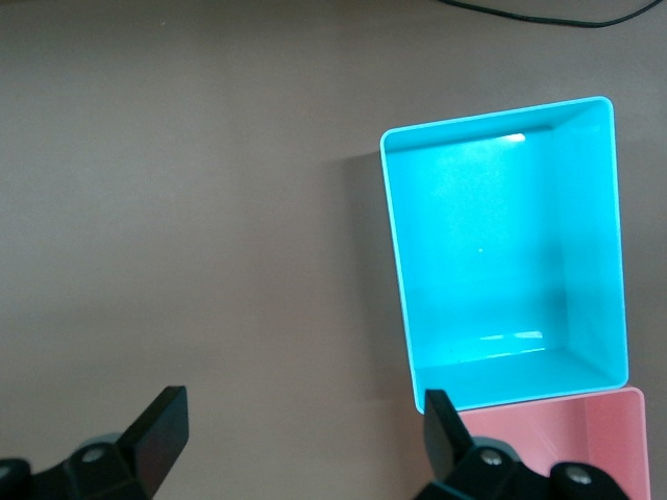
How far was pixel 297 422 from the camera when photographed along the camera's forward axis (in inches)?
22.44

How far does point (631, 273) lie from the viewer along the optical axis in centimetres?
54.1

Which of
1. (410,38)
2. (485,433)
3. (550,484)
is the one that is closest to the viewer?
(550,484)

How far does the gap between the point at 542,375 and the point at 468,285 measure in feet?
0.461

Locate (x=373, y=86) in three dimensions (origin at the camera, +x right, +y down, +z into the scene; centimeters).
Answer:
(4.8, -21.0, 51.2)

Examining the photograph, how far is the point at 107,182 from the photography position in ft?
1.740

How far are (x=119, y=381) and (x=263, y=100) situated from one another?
1.431ft

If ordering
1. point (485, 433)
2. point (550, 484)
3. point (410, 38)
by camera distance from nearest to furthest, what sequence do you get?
point (550, 484) < point (410, 38) < point (485, 433)

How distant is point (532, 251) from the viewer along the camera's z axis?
0.539 metres

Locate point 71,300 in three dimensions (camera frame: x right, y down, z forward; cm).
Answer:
(-36.5, 6.7, 55.1)

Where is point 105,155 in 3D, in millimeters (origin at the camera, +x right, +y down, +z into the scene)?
(-303, -126, 526)

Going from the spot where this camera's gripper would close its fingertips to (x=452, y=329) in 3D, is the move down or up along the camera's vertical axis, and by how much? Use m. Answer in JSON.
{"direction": "down", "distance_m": 0.048}

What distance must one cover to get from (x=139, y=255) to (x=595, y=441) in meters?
0.674

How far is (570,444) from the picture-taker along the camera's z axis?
56.8cm

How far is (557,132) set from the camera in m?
0.513

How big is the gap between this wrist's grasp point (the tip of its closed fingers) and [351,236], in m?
0.382

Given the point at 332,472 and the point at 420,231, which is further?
the point at 332,472

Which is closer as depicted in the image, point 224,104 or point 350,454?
point 224,104

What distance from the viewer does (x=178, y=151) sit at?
0.524 metres

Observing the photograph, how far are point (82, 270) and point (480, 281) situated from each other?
1.777ft

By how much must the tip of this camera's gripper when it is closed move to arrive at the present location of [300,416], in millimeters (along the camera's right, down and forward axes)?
(-39, 173, 405)

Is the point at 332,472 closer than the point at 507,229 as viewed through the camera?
No

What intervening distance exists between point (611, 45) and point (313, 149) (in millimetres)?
400

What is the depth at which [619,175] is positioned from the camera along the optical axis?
526mm

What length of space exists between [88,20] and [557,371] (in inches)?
29.03

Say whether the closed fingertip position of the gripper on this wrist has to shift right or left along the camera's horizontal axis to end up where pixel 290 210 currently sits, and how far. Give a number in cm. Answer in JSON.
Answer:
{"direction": "left", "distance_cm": 5.0}

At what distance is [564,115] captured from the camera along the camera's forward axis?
467 mm
